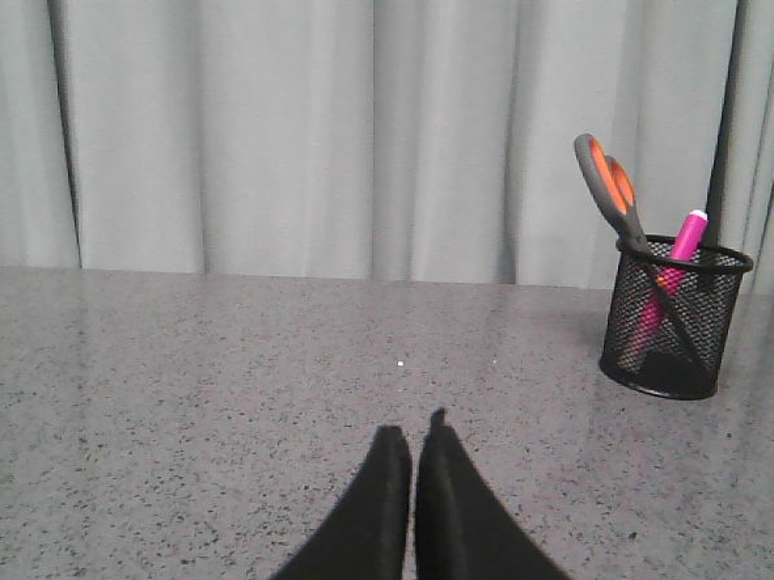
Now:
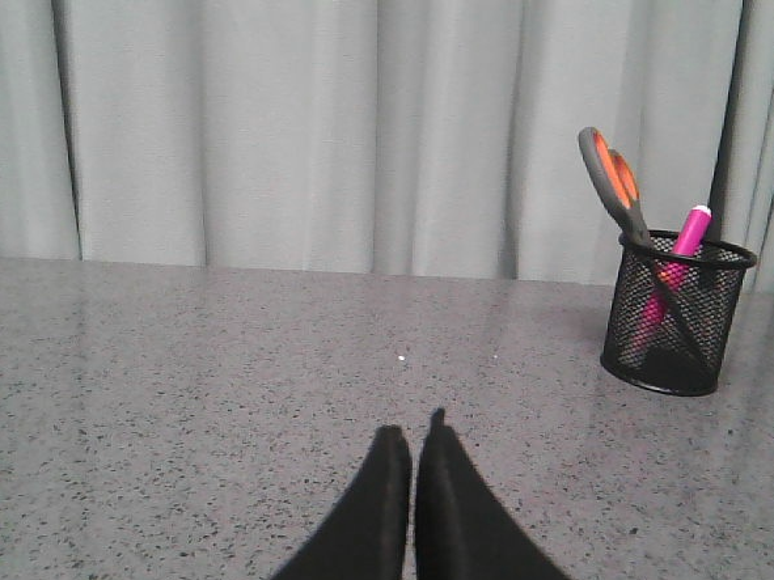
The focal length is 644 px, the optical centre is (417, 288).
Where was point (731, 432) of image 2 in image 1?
[730, 436]
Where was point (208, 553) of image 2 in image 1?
[209, 560]
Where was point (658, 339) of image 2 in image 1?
[656, 343]
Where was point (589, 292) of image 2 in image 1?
[588, 297]
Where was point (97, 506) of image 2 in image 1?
[98, 514]
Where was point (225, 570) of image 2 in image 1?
[226, 577]
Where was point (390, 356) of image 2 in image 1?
[390, 362]
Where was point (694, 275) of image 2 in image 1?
[692, 279]
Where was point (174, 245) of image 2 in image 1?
[174, 253]
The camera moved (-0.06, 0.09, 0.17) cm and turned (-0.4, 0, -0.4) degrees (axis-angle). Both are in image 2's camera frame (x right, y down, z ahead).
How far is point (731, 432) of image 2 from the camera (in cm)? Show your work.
Same point in image 1: (730, 436)
Lens distortion: small
Corrected for the turn = (730, 436) rotated by (0.4, 0, 0.4) degrees = (728, 433)
Shift in x = 728 - 731 = -3 px, too small to triangulate
Estimated depth ≈ 39.6 cm
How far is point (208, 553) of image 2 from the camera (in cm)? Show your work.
Same point in image 1: (209, 560)
Lens distortion: small
Corrected for the turn = (209, 560) rotated by (0.4, 0, 0.4) degrees = (208, 553)
Shift in x = 208 - 208 = 0 px, too small to triangulate
Estimated depth ≈ 25.8 cm
